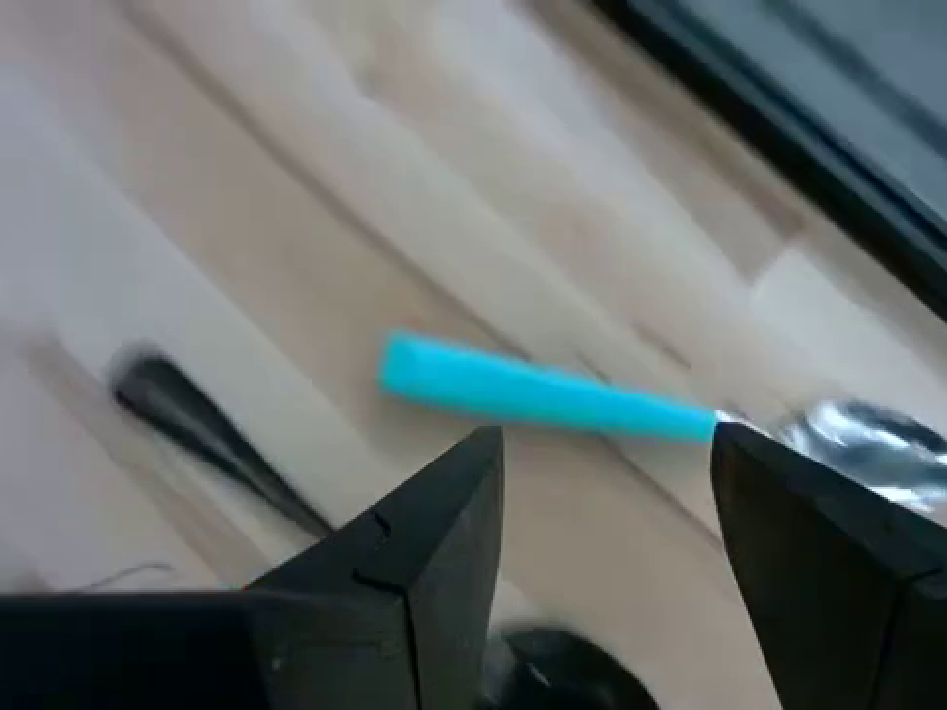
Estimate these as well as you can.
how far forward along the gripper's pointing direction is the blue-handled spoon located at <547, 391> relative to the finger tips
~8.9 centimeters
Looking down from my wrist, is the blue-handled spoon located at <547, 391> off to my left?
Yes
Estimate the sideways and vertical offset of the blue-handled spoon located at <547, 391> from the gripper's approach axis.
Left by 1.5 centimeters, then down by 2.7 centimeters
